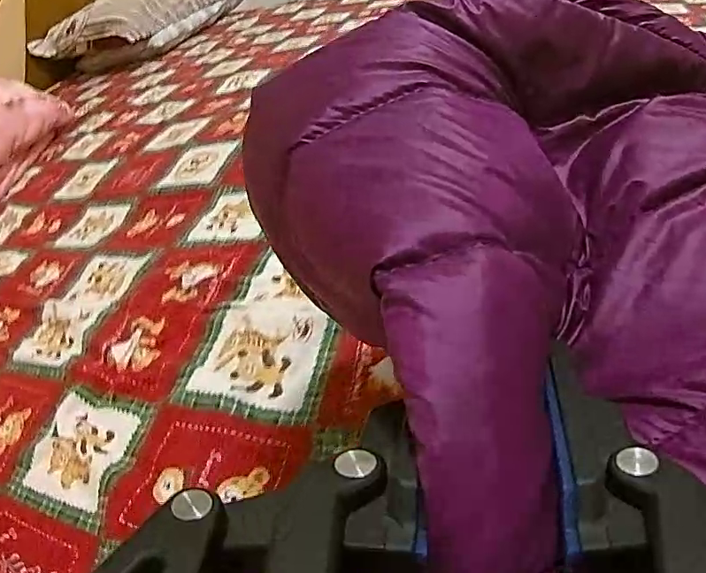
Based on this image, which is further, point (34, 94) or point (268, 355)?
point (34, 94)

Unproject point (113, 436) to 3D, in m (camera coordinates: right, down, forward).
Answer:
(-0.145, 0.090, 0.294)

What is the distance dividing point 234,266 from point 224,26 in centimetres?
111.8

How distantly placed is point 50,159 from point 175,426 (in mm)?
633

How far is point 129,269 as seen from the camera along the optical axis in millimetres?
442

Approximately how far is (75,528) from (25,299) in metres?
0.273

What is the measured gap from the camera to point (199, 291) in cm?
39.3

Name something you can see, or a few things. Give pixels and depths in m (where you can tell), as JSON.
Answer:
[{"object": "grey pillow", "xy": [149, 23], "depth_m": 1.119}, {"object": "shiny purple puffer jacket", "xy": [662, 209]}, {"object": "bed", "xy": [87, 315], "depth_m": 0.399}]

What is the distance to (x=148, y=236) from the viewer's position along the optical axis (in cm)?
48.1

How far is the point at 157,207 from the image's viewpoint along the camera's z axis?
0.521 meters

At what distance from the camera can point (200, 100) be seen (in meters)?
0.772

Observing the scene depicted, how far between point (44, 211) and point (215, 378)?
43.4cm

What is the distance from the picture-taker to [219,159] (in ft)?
1.880

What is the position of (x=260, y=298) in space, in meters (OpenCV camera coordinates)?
(-0.064, 0.009, 0.372)

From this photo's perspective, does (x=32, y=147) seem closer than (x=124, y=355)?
No

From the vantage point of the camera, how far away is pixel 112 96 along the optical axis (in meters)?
0.935

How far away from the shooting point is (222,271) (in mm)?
408

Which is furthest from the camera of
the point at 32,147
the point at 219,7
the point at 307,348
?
the point at 219,7
